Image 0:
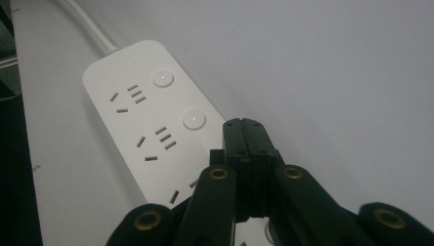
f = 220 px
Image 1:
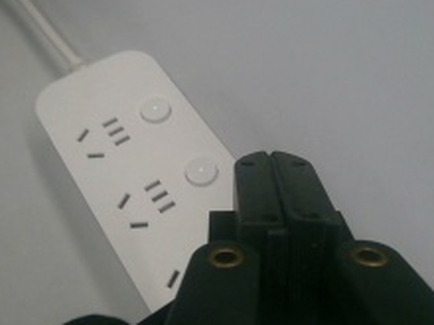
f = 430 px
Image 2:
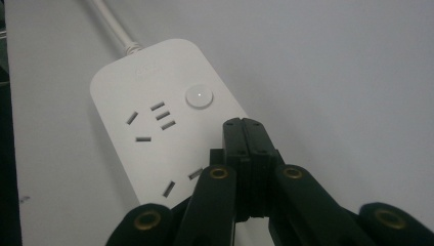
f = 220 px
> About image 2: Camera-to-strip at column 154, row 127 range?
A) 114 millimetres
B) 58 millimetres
A
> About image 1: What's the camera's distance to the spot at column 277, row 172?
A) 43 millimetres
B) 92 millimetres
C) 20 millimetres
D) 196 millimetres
B
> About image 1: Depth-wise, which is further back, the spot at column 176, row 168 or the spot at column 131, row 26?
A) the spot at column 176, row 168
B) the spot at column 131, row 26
B
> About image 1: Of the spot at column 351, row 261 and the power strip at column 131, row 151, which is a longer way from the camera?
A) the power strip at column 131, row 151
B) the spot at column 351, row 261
A
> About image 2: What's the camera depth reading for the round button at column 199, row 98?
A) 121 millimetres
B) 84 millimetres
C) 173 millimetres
A
